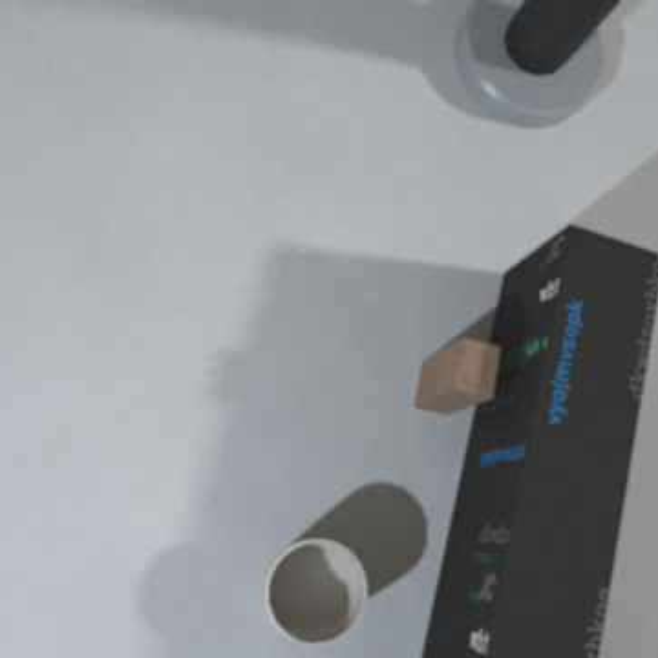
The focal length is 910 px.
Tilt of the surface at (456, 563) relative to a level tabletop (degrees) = 90
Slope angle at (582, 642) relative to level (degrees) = 0
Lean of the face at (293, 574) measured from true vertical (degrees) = 90
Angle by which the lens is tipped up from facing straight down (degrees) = 15
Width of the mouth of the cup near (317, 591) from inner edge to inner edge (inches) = 1.8
